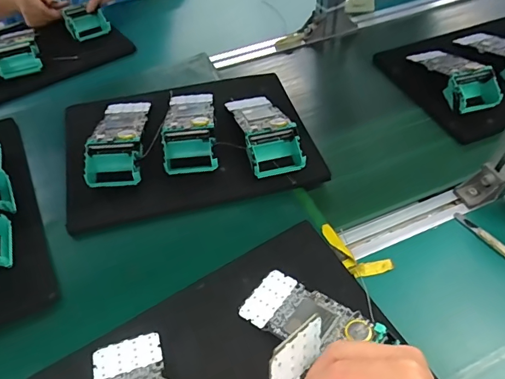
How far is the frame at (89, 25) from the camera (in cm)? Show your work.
Opposite edges: (64, 24), (110, 24)
Real size: about 8.8 cm
Size in the image = 110 - 64 = 46 px
Focal length: about 420 px
Distance from the camera = focal length * real size / size in the image = 420 * 8.8 / 46 = 80.3 cm
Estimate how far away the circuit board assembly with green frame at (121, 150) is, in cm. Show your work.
Opposite edges: (120, 103), (109, 187)
Real size: about 11.9 cm
Size in the image = sqrt((120 - 109)^2 + (187 - 103)^2) = 85 px
Distance from the camera = focal length * real size / size in the image = 420 * 11.9 / 85 = 58.8 cm
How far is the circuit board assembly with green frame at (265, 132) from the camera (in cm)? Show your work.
Opposite edges: (252, 97), (285, 174)
Real size: about 11.7 cm
Size in the image = sqrt((285 - 252)^2 + (174 - 97)^2) = 84 px
Distance from the camera = focal length * real size / size in the image = 420 * 11.7 / 84 = 58.5 cm
